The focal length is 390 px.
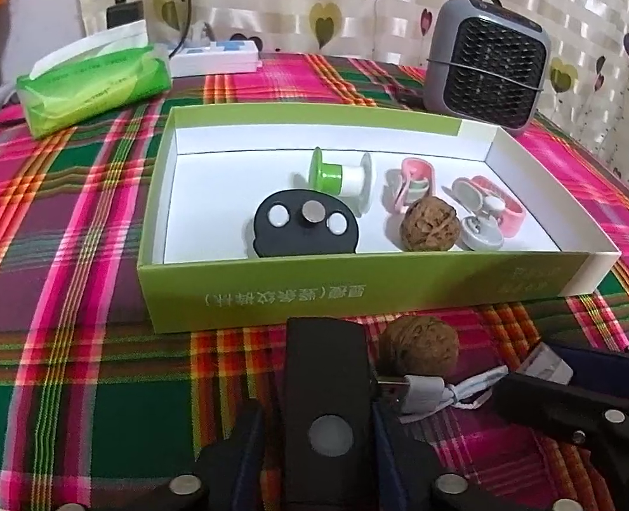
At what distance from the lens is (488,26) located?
0.941 ft

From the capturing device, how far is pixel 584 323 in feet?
0.586

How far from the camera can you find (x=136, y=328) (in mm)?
143

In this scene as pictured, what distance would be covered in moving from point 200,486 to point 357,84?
0.435 meters

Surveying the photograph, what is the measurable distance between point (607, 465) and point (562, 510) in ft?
0.121

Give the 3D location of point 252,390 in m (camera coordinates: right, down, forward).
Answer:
(-0.022, 0.047, 0.131)

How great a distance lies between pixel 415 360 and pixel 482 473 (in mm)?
50

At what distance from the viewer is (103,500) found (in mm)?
93

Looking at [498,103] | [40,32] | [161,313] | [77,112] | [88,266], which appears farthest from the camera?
[40,32]

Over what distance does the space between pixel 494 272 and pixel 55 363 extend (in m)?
0.186

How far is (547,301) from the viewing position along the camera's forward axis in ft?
0.608

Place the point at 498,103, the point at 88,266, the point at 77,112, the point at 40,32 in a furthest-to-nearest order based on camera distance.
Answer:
the point at 40,32
the point at 498,103
the point at 77,112
the point at 88,266

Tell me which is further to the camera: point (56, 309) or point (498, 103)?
point (498, 103)

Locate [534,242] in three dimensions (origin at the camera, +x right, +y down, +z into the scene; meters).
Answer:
(0.141, -0.013, 0.224)

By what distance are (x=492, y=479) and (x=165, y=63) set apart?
381mm

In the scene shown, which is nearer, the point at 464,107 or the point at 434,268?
the point at 434,268

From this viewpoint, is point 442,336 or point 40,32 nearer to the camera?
point 442,336

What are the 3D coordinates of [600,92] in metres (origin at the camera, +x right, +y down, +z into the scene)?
(0.633, -0.394, 0.652)

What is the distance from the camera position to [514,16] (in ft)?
0.935

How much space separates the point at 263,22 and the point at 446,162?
14.53 inches

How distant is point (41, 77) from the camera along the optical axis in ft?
0.836

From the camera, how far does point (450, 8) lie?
292mm

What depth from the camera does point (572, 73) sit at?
1.974 ft
